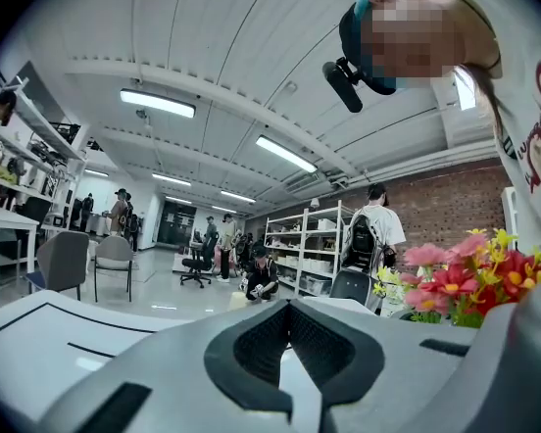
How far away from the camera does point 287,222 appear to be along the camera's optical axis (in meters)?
4.55

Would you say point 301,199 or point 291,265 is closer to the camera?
point 291,265

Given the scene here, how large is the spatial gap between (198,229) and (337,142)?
5.49 metres

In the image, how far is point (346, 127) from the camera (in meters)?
2.02

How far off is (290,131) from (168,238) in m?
5.63

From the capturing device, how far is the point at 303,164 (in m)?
2.62

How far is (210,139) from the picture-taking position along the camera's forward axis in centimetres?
290.9

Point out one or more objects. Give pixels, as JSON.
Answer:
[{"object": "flowers", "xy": [470, 278]}]

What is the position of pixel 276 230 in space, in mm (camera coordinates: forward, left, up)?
(5061, -215, -487)

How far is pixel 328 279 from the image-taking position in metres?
2.72

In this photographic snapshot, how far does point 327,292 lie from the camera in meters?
2.55

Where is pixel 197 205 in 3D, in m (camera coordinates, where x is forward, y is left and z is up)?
(5.596, 2.867, 0.463)

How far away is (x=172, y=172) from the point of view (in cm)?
463.2

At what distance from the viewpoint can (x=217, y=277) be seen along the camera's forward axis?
3370 mm

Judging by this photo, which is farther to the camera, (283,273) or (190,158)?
(283,273)

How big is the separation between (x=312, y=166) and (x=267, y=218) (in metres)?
3.33

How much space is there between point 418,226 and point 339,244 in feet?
4.83

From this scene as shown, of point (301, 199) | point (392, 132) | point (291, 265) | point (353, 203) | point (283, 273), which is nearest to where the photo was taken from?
point (392, 132)
